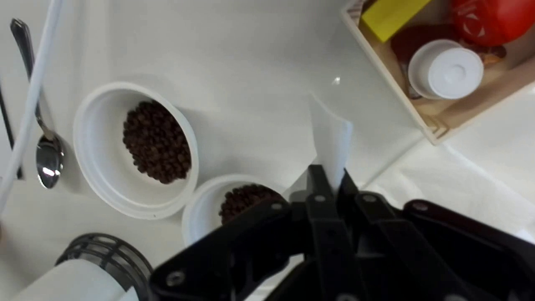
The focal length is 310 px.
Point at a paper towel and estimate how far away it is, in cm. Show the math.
Location: (331, 126)
Edges: (314, 145), (350, 140)
Size in pixels = sqrt((350 - 314)^2 + (145 - 140)^2) = 36 px
Actual size: about 1.9 cm
Distance = focal length * actual size / size in pixels = 310 * 1.9 / 36 = 16.4 cm
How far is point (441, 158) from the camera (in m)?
0.299
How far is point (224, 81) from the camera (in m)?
0.338
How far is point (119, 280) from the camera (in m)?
0.422
